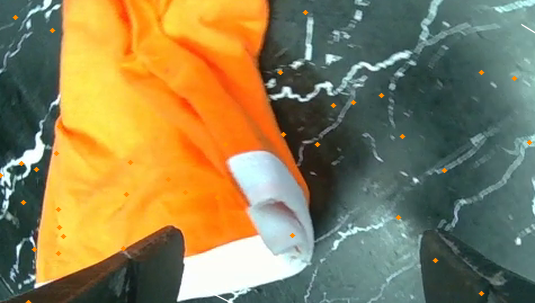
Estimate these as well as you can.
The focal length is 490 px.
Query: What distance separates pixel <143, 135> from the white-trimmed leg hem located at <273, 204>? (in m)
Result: Around 0.090 m
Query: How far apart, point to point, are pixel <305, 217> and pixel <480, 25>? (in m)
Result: Around 0.098 m
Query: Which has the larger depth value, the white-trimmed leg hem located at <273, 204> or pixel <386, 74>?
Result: Pixel <386, 74>
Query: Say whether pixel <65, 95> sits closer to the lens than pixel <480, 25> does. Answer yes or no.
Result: No
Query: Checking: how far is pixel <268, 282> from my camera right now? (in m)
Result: Around 0.235 m
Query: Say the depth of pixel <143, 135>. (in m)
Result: Around 0.226 m
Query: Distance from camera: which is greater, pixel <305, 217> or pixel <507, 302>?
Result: Pixel <305, 217>
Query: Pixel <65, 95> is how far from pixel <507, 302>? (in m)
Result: Around 0.216 m
